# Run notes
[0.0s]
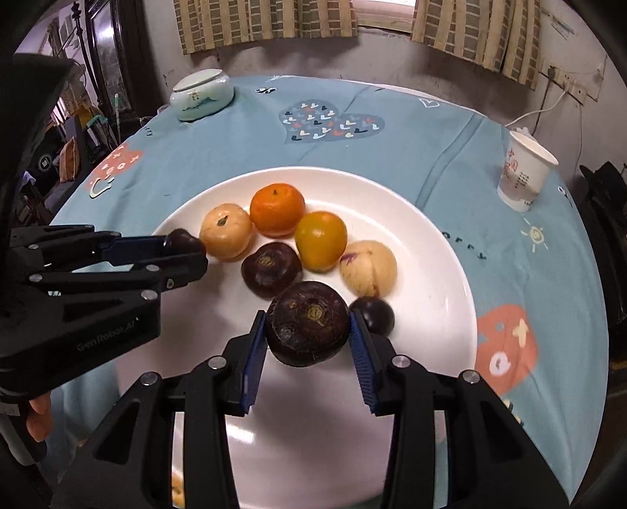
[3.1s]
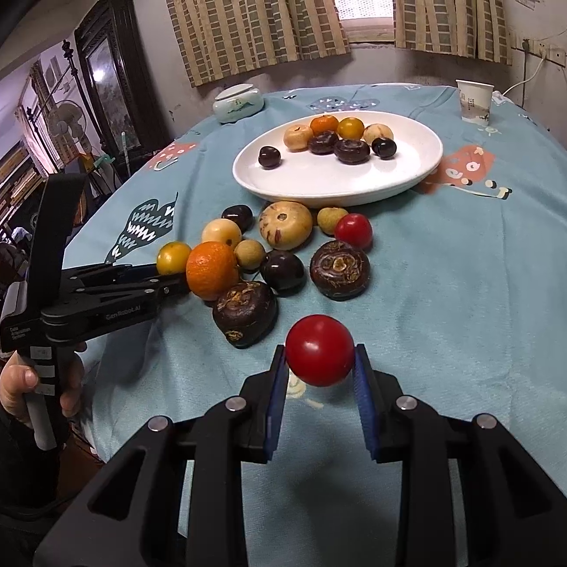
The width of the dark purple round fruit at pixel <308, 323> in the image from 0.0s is 0.040 meters.
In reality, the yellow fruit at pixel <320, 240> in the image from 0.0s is 0.036 meters wide.
